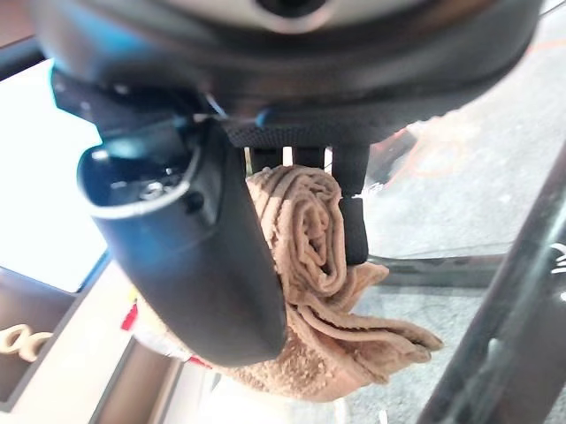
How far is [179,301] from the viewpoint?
70mm

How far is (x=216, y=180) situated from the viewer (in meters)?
0.061

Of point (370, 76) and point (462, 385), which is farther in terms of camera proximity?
point (462, 385)

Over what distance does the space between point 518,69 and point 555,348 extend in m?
0.873

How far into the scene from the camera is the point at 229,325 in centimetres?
7.8

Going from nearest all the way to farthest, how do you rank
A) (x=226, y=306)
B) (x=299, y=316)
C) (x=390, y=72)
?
(x=390, y=72), (x=226, y=306), (x=299, y=316)

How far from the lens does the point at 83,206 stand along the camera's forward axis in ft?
0.177

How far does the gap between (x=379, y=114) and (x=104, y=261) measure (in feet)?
5.304

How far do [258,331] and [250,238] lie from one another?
3.1 centimetres

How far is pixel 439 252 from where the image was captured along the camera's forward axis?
66.9 centimetres

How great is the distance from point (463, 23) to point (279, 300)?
8.0 centimetres

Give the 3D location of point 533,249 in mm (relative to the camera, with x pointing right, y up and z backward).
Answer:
(170, -21, -181)

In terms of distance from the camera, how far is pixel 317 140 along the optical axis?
0.270 feet

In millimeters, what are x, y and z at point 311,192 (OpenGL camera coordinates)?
(11, 11, -103)

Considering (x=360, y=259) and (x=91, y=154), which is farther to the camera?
(x=360, y=259)

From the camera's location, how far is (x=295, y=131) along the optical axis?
7.8 cm

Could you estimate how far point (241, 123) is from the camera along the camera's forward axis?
0.066 meters
